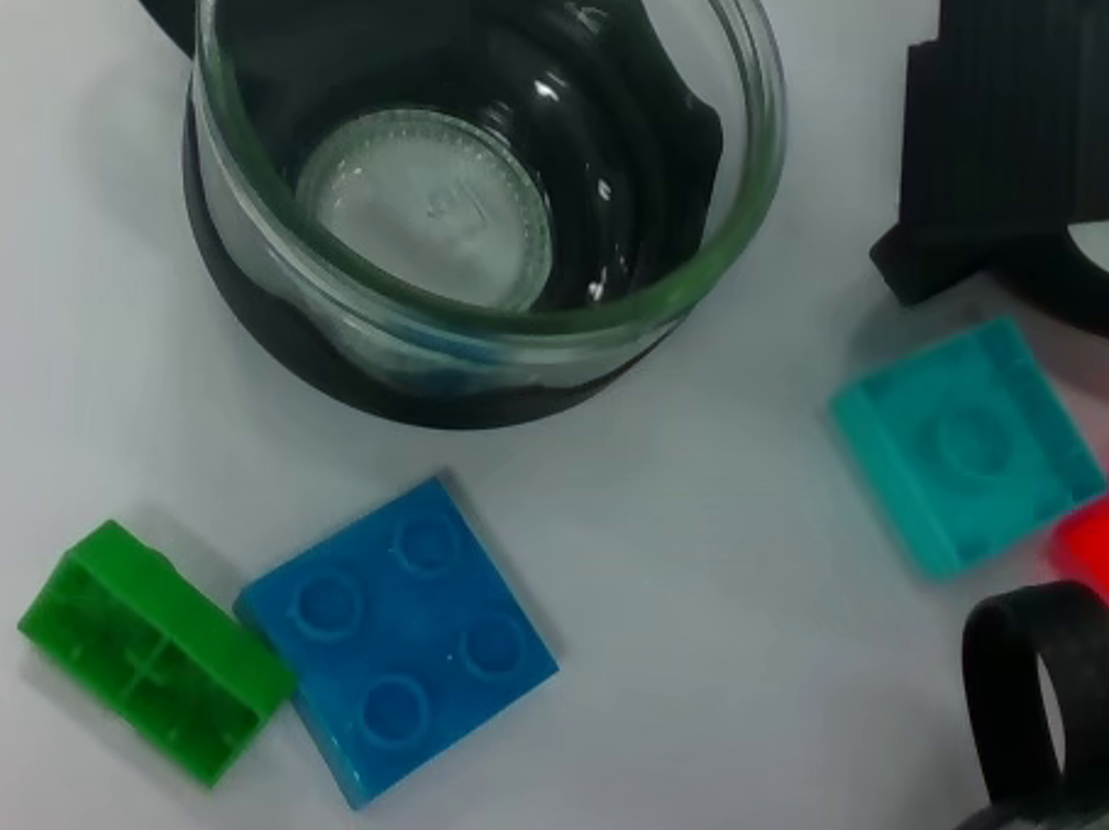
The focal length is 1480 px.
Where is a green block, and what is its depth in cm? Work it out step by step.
Location: (140, 638)
Edge pixels: (58, 566), (254, 732)
Size in the image = sqrt((254 - 58)^2 + (732 - 566)^2) = 257 px
Physical size ≈ 3.1 cm
Distance = focal length * physical size / size in the image = 1480 * 3.1 / 257 = 17.9 cm
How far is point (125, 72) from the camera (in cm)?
22.1
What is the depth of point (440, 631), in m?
0.192
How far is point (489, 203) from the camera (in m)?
0.228
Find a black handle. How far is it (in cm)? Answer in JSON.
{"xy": [1058, 626], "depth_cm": 17.9}
